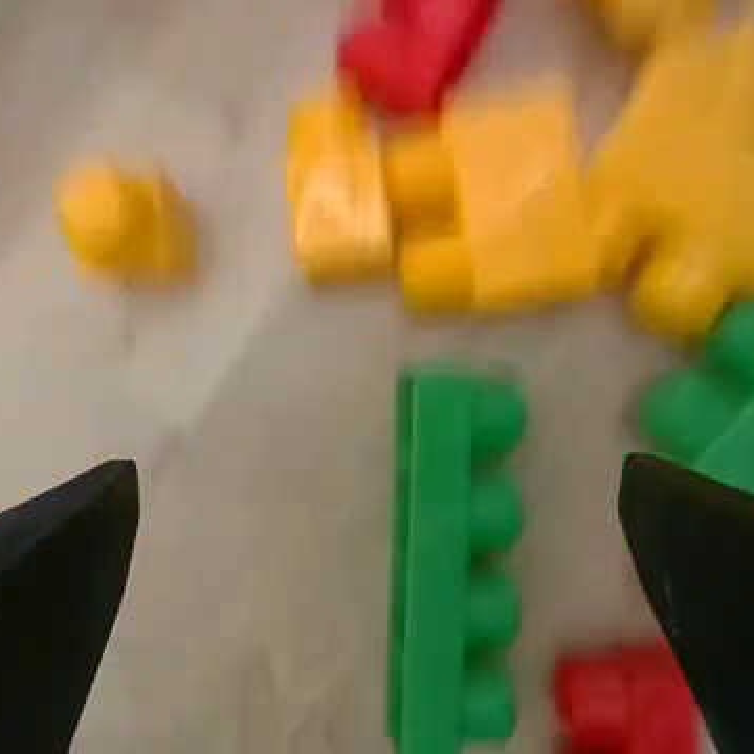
Is it accurate to tell a viewer of this photo that the green block near column 736, row 409 sits on the left side of the yellow block near column 336, row 176? -> no
Does the green block near column 736, row 409 come after or before the image centre in a left-to-right scan? -> after
